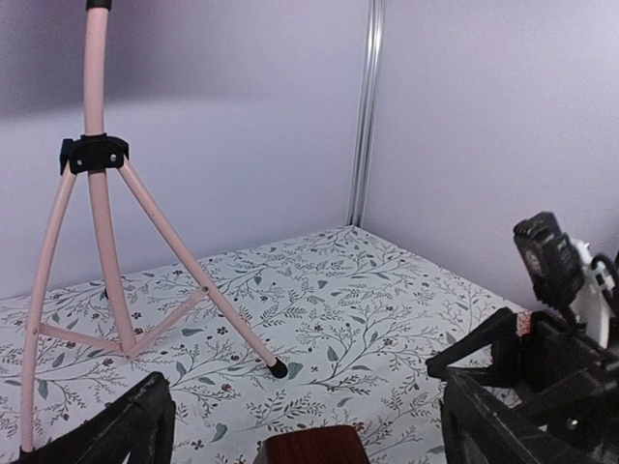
The arm's lateral step to align the jaws with the pink leg at (136, 186) is 15.3 cm left.
The forward offset of the pink leg at (136, 186) from the gripper's fingertips along the gripper's pointing direction is 19.5 cm.
